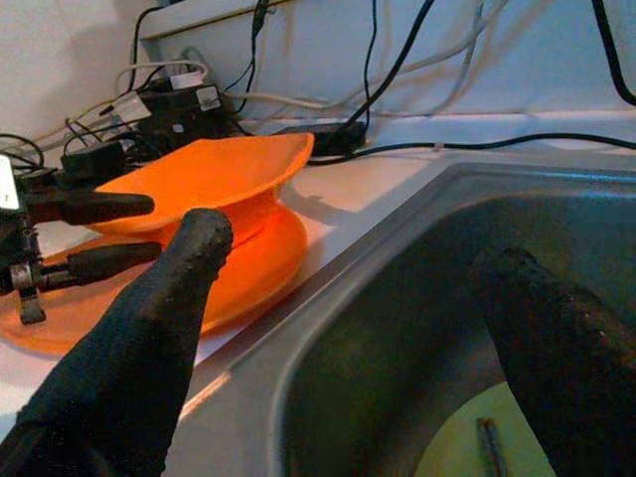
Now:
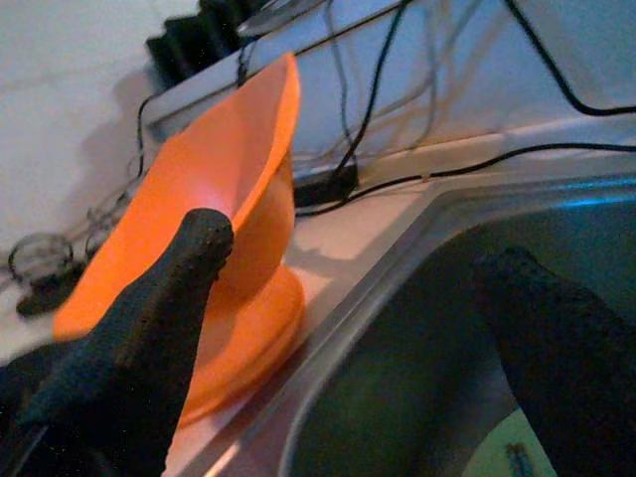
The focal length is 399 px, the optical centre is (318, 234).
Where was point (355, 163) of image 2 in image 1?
[367, 120]
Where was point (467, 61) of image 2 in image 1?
[512, 29]
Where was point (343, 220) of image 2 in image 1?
[347, 174]
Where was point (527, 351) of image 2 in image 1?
on the gripper
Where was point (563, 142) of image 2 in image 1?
[588, 134]
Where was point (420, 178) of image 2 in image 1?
[432, 146]
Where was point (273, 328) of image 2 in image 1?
[271, 265]
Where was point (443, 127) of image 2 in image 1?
[468, 98]
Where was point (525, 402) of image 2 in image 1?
on the gripper
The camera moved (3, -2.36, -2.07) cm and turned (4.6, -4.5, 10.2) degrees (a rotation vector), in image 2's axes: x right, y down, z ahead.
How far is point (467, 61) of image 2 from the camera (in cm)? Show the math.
Same point in image 1: (512, 29)
Lens distortion: small
With the camera's turn undone = (512, 29) rotated by (-4.6, 4.5, -10.2) degrees = (506, 28)
Parallax in x = 506 − 467 = 39 px
Pixels from centre = 506 − 318 = 188 px
Depth = (focal length × move right − pixels from centre × move ahead) ÷ parallax = (399 × 3 − 188 × (-2.07)) ÷ 39 = (1197 − (-389.16)) ÷ 39 = 1586.16 ÷ 39 = 40.7 cm
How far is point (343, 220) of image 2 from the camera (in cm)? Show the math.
Same point in image 1: (347, 174)
Lens distortion: small
With the camera's turn undone = (347, 174) rotated by (-4.6, 4.5, -10.2) degrees = (370, 199)
Parallax in x = 370 − 343 = 27 px
Pixels from centre = 370 − 318 = 52 px
Depth = (focal length × move right − pixels from centre × move ahead) ÷ parallax = (399 × 3 − 52 × (-2.07)) ÷ 27 = (1197 − (-107.64)) ÷ 27 = 1304.64 ÷ 27 = 48.3 cm
